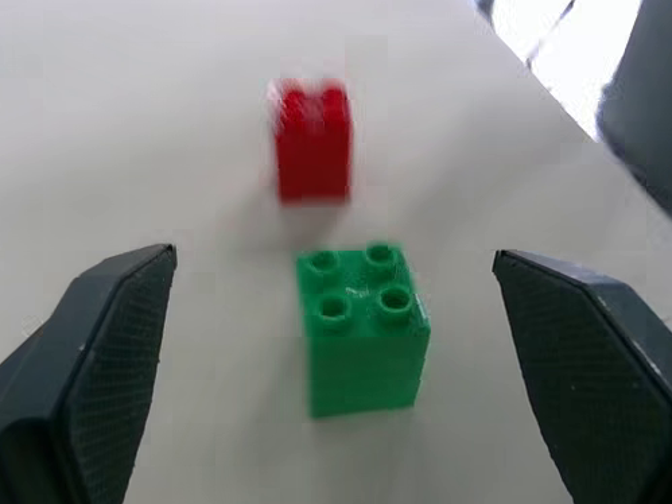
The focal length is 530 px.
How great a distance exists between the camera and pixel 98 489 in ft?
0.21

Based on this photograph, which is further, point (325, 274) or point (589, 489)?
point (325, 274)

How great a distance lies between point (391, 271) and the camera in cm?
14.7

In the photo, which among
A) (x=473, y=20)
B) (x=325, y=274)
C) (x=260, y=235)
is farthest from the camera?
(x=473, y=20)

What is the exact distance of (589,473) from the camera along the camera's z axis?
75 mm

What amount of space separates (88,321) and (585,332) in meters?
0.07

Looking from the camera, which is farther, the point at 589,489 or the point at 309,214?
the point at 309,214

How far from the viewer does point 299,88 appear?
217mm

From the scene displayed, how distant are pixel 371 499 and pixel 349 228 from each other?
10.6 cm

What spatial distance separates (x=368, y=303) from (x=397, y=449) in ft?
0.14

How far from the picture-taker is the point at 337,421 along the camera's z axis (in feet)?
0.51

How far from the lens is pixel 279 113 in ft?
0.68

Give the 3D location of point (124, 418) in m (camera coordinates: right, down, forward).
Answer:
(-0.029, 0.023, 0.071)

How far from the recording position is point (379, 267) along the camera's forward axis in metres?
0.15

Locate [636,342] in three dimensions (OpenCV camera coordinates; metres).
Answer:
(0.038, 0.011, 0.069)

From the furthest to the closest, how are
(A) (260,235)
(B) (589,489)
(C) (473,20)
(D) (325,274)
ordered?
(C) (473,20) → (A) (260,235) → (D) (325,274) → (B) (589,489)

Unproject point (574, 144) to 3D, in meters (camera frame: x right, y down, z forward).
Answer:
(0.112, -0.051, 0.255)

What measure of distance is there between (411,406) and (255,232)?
0.10 m

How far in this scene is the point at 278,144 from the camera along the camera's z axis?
8.15 inches

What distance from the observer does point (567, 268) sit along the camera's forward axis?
0.09m

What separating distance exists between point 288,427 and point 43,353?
10.1 centimetres
